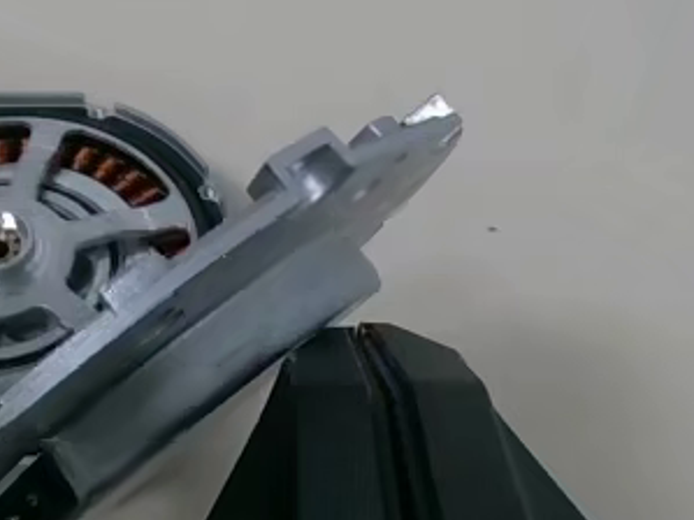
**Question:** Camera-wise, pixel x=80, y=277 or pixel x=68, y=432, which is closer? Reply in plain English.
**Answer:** pixel x=68, y=432

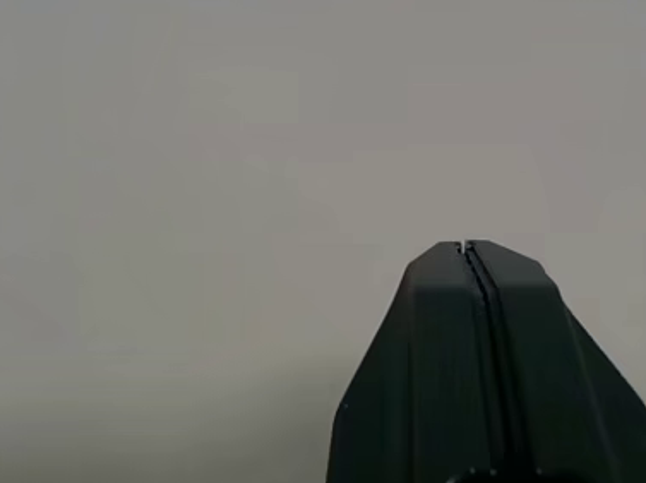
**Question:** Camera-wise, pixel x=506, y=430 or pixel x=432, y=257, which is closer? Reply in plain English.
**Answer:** pixel x=506, y=430

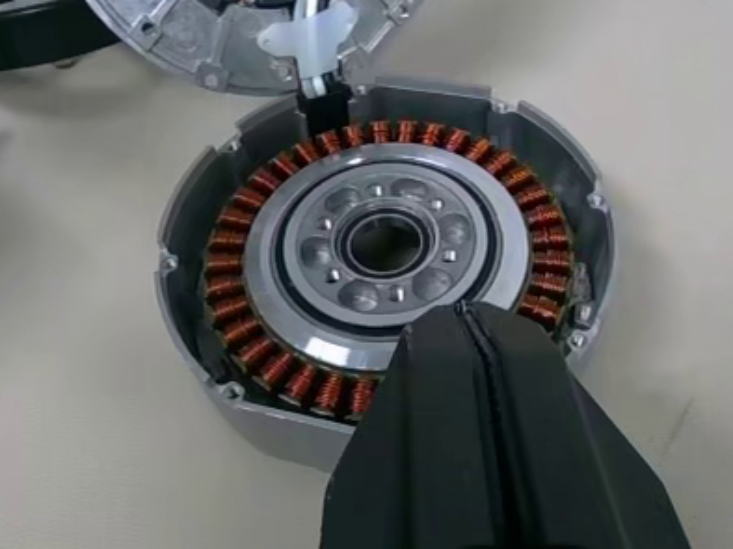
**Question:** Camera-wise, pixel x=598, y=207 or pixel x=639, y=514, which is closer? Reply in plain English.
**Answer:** pixel x=639, y=514

